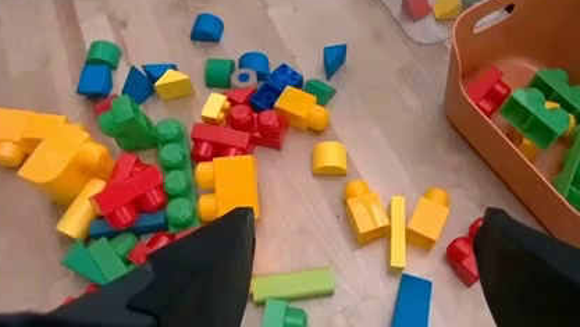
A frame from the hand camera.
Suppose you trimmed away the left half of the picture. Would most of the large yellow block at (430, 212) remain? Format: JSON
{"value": "yes"}

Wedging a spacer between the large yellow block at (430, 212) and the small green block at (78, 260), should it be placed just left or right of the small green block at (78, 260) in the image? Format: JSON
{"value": "right"}

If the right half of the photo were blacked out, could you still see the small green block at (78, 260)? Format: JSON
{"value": "yes"}

